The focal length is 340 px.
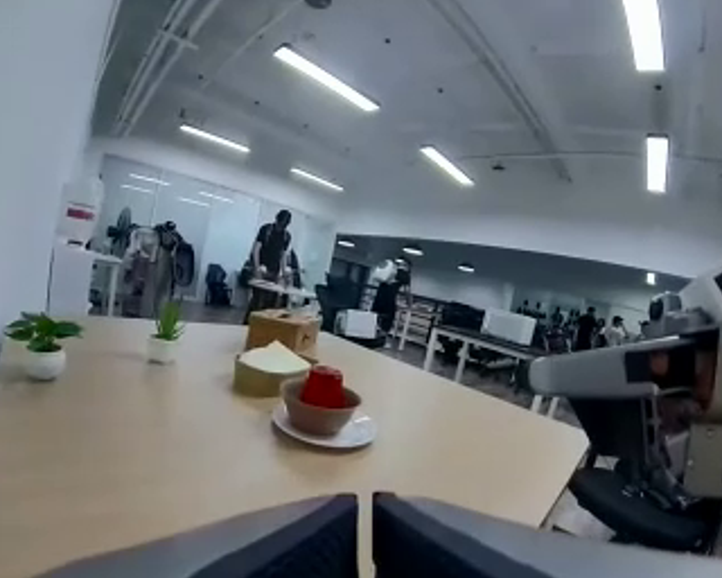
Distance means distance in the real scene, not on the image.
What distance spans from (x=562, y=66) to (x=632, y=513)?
12.075 ft

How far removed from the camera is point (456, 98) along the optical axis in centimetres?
390.0

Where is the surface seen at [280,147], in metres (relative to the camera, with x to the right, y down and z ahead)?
(-1.361, -2.439, 5.642)

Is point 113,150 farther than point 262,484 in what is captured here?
Yes

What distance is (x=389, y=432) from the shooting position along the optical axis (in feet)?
1.66

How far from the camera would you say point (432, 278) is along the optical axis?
5572mm

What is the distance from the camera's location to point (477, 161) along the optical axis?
5197 mm

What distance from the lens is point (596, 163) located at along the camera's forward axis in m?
4.16

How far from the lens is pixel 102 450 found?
279mm

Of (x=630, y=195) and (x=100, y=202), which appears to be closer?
(x=100, y=202)

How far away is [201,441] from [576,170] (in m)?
5.75

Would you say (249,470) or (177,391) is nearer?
(249,470)

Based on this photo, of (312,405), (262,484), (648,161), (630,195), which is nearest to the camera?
(262,484)

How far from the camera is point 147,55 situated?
2734 millimetres

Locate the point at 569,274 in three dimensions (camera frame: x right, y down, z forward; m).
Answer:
(3.244, -0.289, 4.844)

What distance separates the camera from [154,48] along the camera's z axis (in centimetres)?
261.7

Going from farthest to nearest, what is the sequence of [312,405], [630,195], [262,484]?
[630,195], [312,405], [262,484]

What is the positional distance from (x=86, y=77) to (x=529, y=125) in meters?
4.34

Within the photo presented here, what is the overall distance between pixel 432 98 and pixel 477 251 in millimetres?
2466

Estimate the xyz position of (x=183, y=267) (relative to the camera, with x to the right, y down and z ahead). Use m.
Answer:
(-1.942, -0.267, 3.519)

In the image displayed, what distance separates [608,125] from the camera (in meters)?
3.31

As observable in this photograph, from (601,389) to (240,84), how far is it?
5296mm

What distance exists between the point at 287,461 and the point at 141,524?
0.18 m
